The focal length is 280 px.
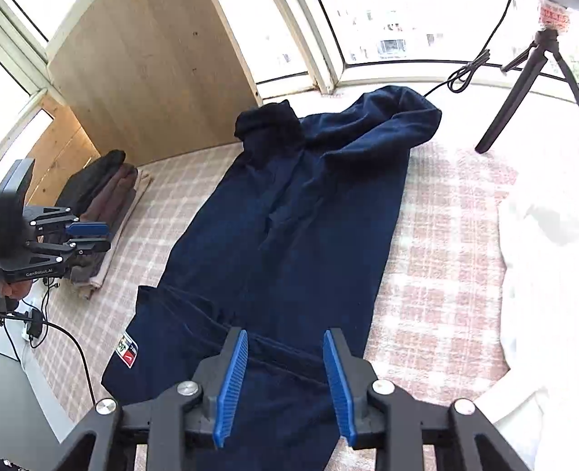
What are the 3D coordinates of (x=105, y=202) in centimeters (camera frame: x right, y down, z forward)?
(-32.2, -6.6, 41.4)

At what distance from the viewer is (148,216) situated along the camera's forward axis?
1.499ft

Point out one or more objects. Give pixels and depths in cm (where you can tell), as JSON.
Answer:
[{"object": "white cloth", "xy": [570, 305]}, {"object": "bed cover", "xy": [443, 250], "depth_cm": 22.8}, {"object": "navy garment", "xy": [284, 241], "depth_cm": 28.4}, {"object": "label", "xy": [127, 353], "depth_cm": 28.9}]

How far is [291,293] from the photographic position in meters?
0.244

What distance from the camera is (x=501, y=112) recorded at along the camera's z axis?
0.224m

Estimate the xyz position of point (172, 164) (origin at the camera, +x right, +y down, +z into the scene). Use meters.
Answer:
(-0.237, -0.149, 0.528)

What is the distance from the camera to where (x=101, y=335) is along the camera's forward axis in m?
0.347

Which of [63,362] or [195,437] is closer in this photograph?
[195,437]

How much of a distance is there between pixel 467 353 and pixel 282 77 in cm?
55.1

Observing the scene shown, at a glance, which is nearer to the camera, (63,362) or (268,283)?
(268,283)

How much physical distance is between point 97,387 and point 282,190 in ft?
1.275

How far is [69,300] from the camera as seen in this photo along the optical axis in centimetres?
44.8

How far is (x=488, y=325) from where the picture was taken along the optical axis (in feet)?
0.577

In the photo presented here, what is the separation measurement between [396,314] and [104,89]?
2.207ft

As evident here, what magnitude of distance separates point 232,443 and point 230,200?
0.916 ft

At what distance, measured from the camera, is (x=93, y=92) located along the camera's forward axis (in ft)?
1.526

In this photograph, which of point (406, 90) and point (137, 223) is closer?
point (406, 90)

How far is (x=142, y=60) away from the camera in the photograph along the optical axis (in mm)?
383
